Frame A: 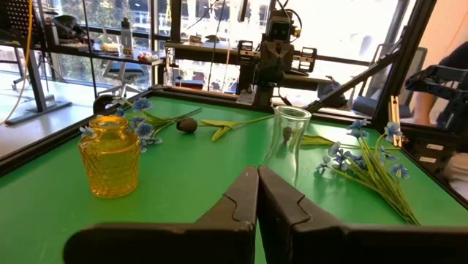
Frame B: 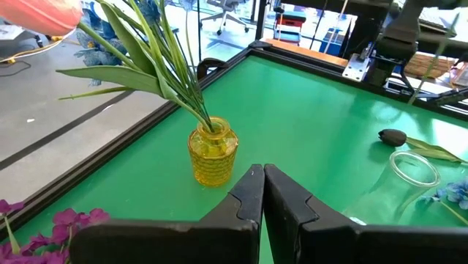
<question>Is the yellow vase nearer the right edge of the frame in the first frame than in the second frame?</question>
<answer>no</answer>
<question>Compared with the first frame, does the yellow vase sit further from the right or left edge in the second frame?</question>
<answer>left</answer>
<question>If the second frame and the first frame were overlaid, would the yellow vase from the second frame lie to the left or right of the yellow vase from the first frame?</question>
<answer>right</answer>
